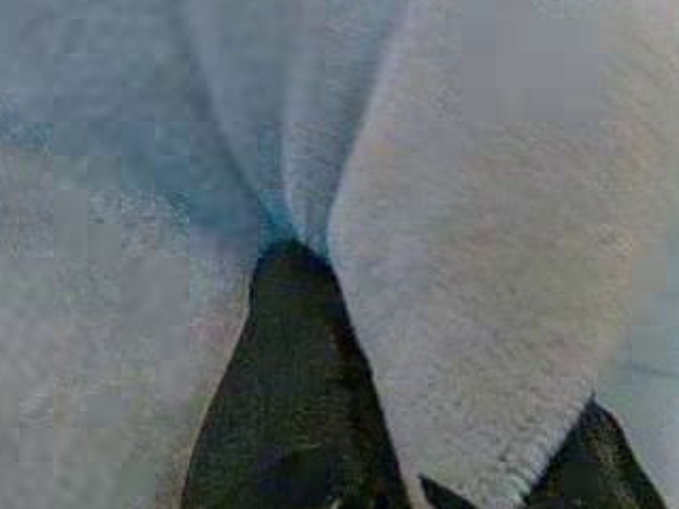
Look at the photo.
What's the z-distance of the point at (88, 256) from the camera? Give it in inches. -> approx. 3.6 in
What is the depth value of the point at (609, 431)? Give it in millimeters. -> approx. 69 mm
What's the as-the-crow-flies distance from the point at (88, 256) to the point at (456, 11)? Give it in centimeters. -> approx. 4.6 cm
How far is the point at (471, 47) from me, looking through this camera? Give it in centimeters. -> approx. 8.7 cm
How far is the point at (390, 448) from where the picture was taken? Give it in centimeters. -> approx. 6.7 cm
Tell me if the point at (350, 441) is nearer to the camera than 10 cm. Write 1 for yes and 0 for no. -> 1
